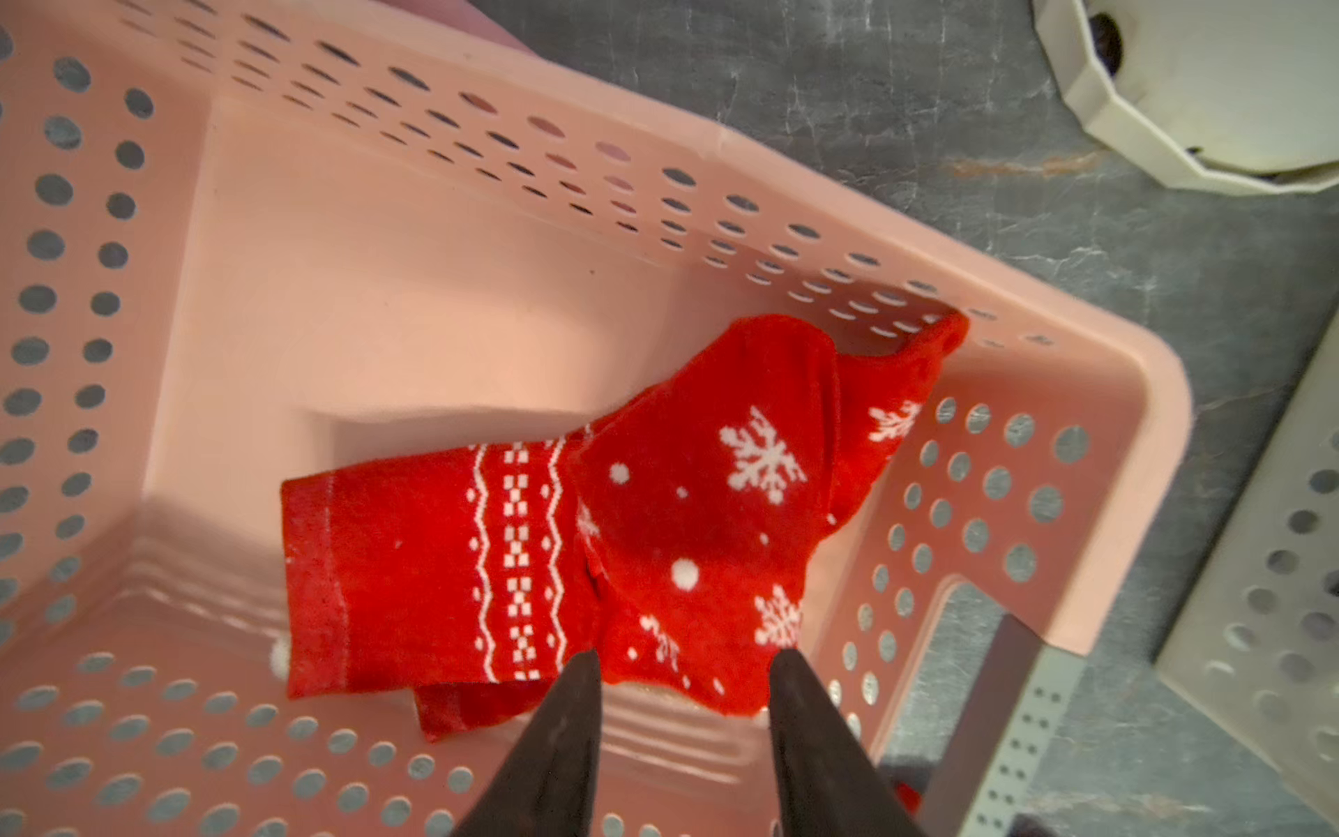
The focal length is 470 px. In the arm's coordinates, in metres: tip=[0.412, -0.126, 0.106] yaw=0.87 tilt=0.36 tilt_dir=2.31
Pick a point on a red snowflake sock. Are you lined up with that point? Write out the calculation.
Red snowflake sock: at (653, 522)
Where the gripper would land: (670, 600)
Offset right in the picture ≈ -0.004 m
Offset up in the picture ≈ 0.019 m
Picture right, in the arm's axes = (cos(yaw), sin(yaw)) = (cos(0.87), sin(0.87)) = (0.645, 0.764)
Picture up, in the arm's axes = (-sin(yaw), cos(yaw)) = (-0.764, 0.645)
Move = offset right * picture right + offset up * picture up = -0.004 * (0.645, 0.764) + 0.019 * (-0.764, 0.645) = (-0.017, 0.009) m
Target = tip + move = (0.412, -0.126) + (-0.017, 0.009) = (0.395, -0.117) m
Length of the move = sqrt((-0.017)^2 + 0.009^2) = 0.019 m
Lined up (within 0.02 m)? 0.019 < 0.02, so yes
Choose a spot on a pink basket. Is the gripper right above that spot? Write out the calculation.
Pink basket: at (1130, 464)
Where the gripper would land: (670, 600)
Offset right in the picture ≈ 0.098 m
Offset up in the picture ≈ 0.038 m
Picture right, in the arm's axes = (cos(yaw), sin(yaw)) = (cos(0.87), sin(0.87)) = (0.645, 0.764)
Picture up, in the arm's axes = (-sin(yaw), cos(yaw)) = (-0.764, 0.645)
Move = offset right * picture right + offset up * picture up = 0.098 * (0.645, 0.764) + 0.038 * (-0.764, 0.645) = (0.034, 0.099) m
Target = tip + move = (0.412, -0.126) + (0.034, 0.099) = (0.446, -0.027) m
Length of the move = sqrt(0.034^2 + 0.099^2) = 0.105 m
Lined up (within 0.02 m)? 0.105 >= 0.02, so no
